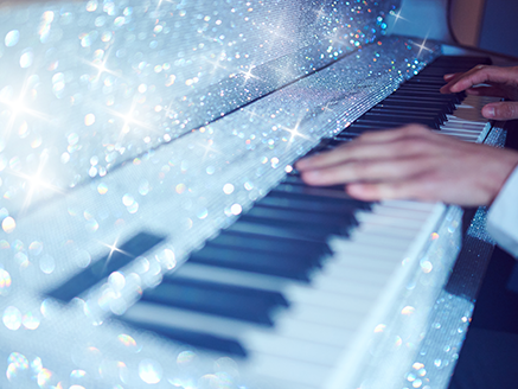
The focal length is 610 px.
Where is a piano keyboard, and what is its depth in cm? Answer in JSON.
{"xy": [312, 263], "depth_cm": 118.9}
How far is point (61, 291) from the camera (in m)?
1.09
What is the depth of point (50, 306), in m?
1.07
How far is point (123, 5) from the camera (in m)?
1.30
